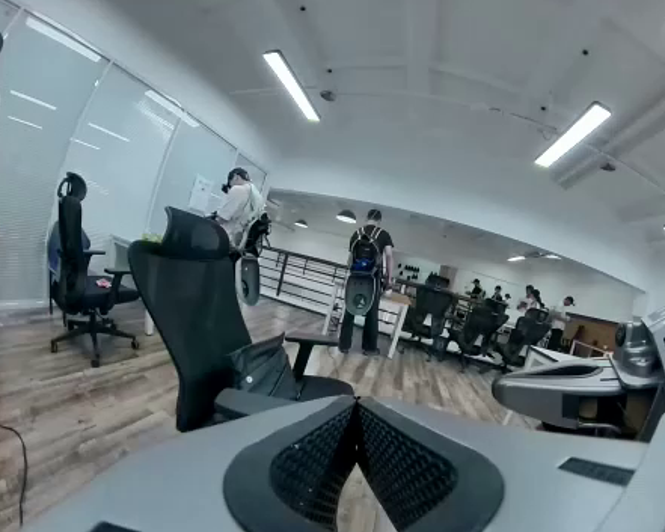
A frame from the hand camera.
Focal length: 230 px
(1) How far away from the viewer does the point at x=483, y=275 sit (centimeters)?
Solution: 429.4
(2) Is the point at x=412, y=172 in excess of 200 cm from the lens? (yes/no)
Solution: Yes.
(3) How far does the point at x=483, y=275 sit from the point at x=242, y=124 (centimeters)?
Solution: 547.3
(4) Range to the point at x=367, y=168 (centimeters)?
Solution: 394.5
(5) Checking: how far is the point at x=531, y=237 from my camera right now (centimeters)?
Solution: 308.7
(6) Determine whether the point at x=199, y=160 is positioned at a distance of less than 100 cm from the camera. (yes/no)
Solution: No.
